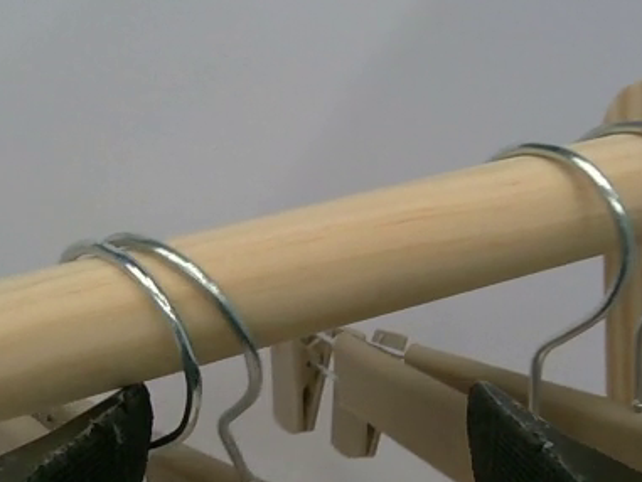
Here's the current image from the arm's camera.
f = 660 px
Input: how much left or right till im lined up with the small metal hook seen at (632, 127)
Output: right: 78 millimetres
Input: How far to go forward till I'm level with the small metal hook seen at (632, 127)?
Output: approximately 53 millimetres
